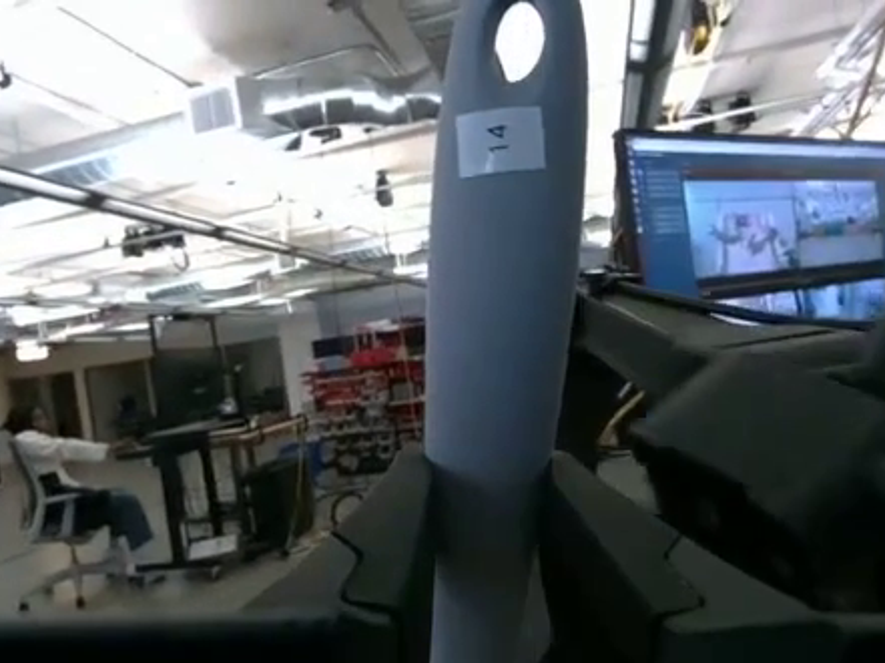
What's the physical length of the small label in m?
0.011
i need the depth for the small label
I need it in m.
0.083
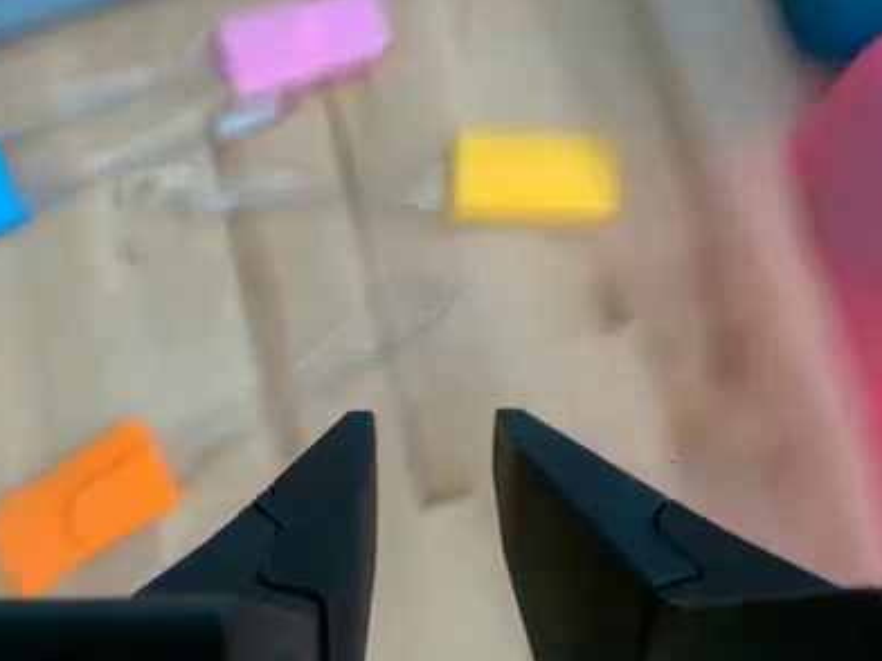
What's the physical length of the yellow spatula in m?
0.061
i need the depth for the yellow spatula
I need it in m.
0.259
